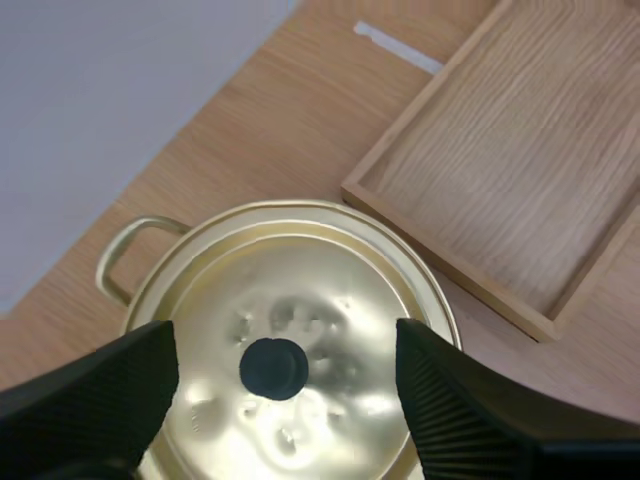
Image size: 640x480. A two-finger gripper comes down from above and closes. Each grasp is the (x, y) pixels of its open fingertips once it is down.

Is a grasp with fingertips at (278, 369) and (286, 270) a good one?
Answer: No

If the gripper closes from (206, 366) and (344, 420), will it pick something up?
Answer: Yes

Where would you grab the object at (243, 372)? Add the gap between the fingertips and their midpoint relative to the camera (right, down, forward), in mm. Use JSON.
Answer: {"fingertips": [[274, 424], [291, 317]], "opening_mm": 47, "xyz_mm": [-20, 60, 178]}

